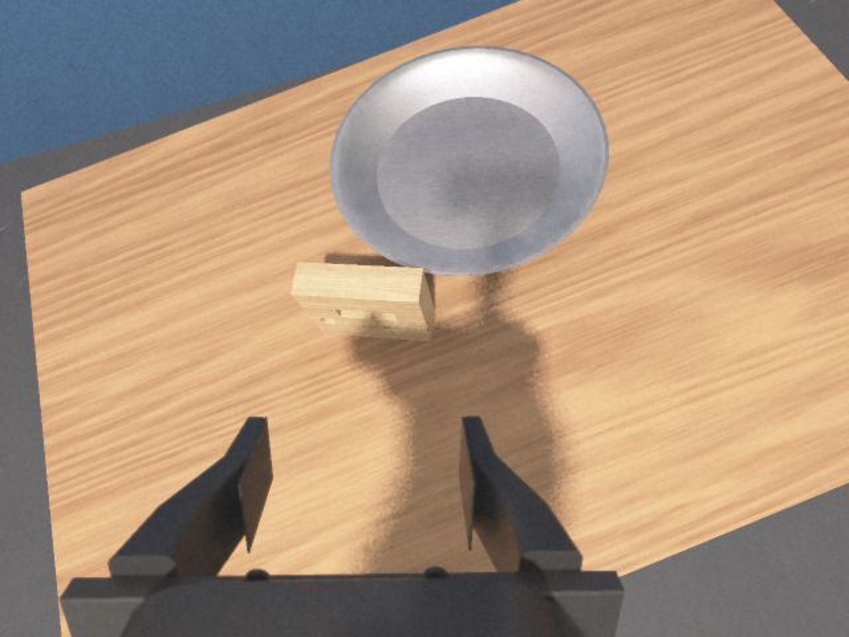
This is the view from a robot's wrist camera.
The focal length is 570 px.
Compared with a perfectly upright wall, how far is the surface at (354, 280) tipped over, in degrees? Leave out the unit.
90
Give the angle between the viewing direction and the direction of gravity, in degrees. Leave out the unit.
23
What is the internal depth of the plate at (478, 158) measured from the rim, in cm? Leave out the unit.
2
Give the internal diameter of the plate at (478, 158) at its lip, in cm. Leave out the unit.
20
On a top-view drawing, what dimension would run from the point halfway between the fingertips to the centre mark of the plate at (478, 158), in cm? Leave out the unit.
25
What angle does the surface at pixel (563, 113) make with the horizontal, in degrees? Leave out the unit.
30
